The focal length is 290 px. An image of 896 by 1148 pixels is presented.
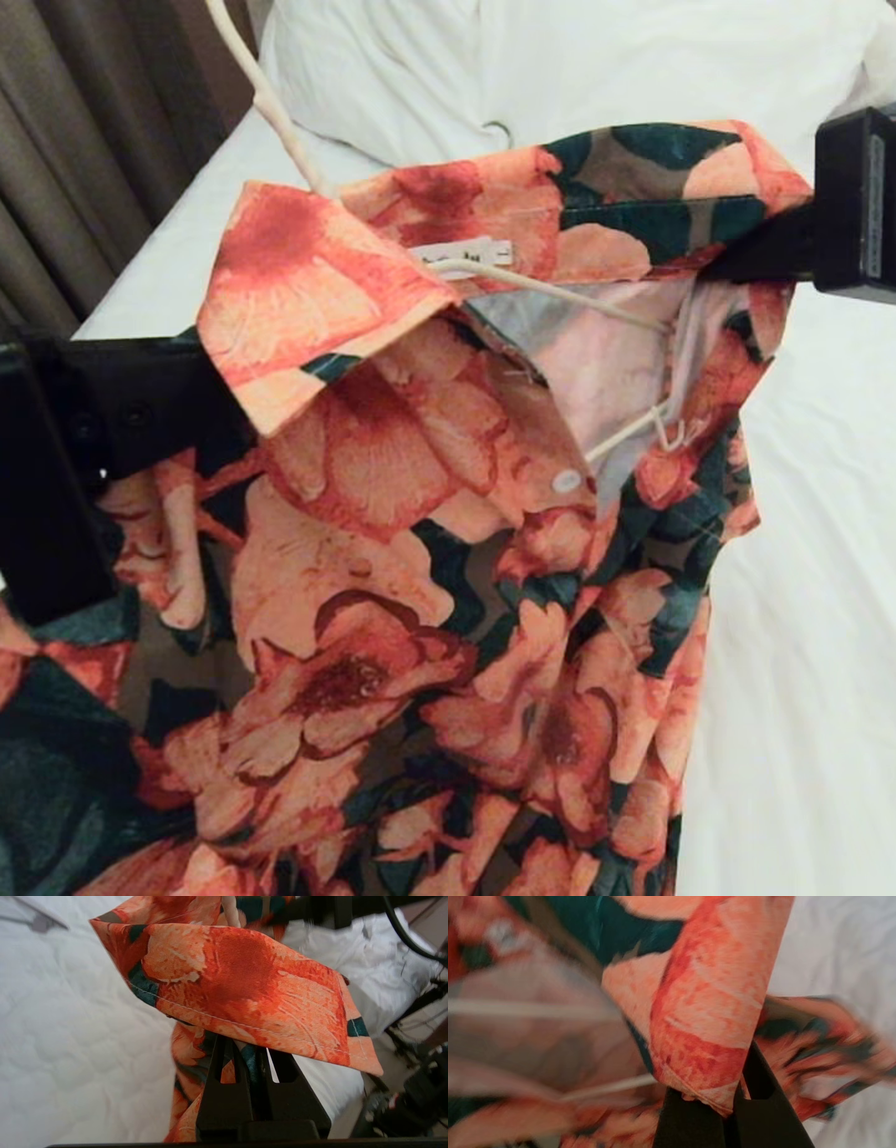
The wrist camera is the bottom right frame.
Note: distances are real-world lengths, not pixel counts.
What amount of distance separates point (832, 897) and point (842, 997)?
141mm

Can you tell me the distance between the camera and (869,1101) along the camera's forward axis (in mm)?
357

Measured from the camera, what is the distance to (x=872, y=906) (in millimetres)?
371

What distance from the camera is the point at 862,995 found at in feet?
1.25

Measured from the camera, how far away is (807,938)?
1.327ft

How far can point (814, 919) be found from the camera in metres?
0.40

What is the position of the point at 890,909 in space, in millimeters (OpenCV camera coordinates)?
(282, -145, 360)

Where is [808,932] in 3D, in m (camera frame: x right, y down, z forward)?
(0.194, -0.128, 0.405)

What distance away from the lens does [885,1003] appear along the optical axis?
366mm

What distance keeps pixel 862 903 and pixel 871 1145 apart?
313 mm

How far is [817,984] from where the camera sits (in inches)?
15.43

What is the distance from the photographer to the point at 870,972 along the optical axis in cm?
37.8

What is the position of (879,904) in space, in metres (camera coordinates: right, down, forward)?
(0.272, -0.154, 0.367)

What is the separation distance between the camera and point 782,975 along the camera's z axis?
16.34 inches
